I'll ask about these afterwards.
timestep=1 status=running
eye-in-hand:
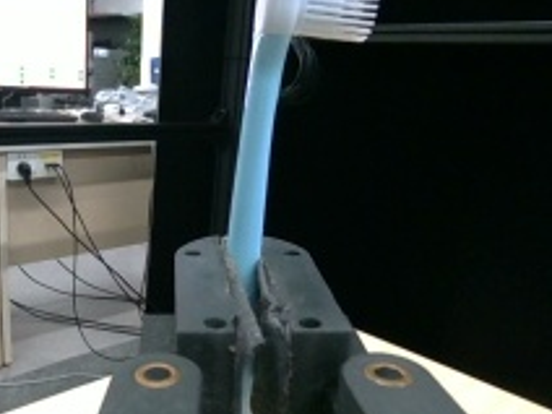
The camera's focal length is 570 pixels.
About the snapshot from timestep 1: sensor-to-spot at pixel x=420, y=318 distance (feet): 4
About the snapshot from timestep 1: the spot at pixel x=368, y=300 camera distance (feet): 4
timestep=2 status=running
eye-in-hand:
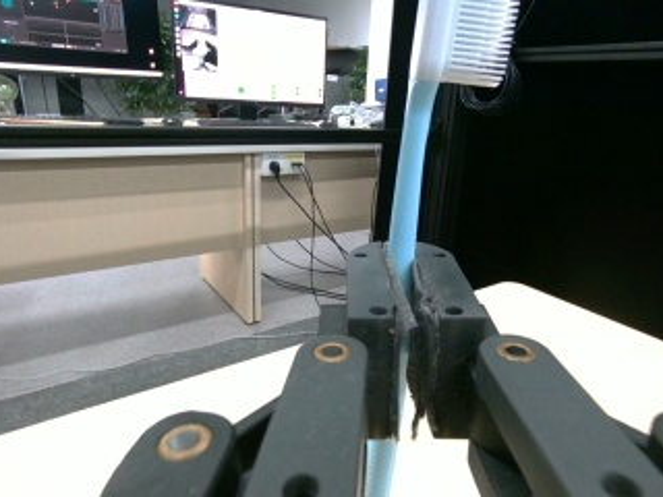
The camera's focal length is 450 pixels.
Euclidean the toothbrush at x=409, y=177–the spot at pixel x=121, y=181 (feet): 5
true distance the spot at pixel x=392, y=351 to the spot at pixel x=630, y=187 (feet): 4
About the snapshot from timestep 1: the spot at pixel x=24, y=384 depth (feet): 5
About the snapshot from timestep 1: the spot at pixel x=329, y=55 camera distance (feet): 4
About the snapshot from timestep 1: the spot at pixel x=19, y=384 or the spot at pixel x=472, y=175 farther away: spot at pixel x=19, y=384
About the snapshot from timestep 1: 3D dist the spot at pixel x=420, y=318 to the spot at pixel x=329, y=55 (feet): 2
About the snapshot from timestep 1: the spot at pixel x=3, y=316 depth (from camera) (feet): 5
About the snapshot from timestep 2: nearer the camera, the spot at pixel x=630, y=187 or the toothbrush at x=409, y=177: toothbrush at x=409, y=177
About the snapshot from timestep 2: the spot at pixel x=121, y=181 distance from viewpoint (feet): 4
